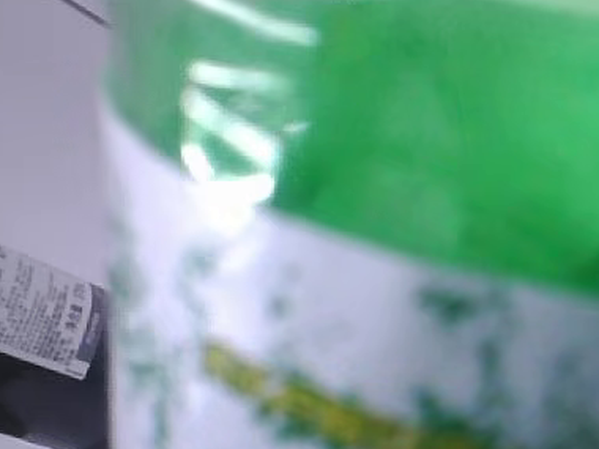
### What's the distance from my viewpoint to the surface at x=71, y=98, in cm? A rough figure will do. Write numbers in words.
forty-one centimetres

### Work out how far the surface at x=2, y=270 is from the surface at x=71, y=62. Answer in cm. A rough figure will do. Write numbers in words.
seventeen centimetres

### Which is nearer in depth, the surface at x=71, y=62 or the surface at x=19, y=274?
the surface at x=19, y=274

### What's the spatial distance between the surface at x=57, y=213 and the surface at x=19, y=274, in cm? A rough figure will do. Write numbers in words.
seventeen centimetres

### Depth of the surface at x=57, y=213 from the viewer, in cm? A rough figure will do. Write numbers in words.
forty-three centimetres

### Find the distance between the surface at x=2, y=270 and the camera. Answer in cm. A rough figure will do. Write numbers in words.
twenty-six centimetres

